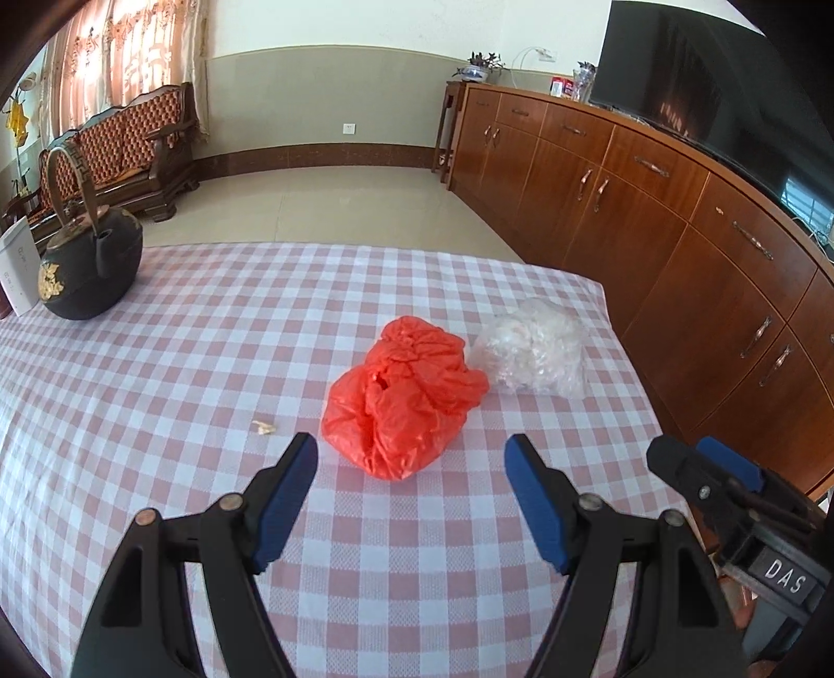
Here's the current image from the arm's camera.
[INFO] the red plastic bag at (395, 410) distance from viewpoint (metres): 0.14
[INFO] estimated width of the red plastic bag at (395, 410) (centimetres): 6
